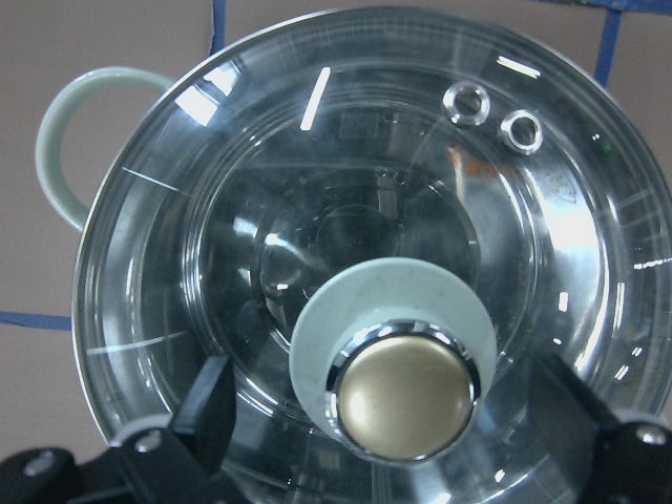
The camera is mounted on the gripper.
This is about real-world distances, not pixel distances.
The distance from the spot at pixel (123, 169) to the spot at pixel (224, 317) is twelve centimetres.
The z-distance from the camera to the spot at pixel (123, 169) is eighteen centimetres.
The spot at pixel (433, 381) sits thirteen centimetres from the camera.
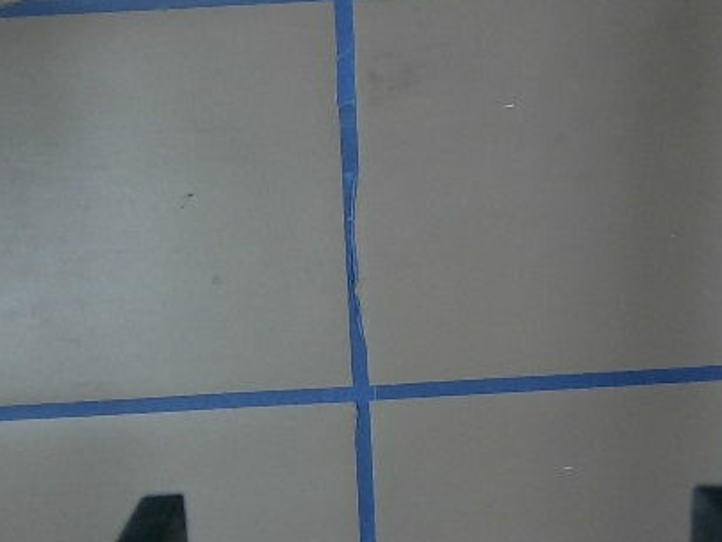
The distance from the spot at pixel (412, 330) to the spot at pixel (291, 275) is eight centimetres.
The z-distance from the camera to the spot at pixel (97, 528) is fifty-four centimetres.
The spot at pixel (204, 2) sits forty-four centimetres from the camera.
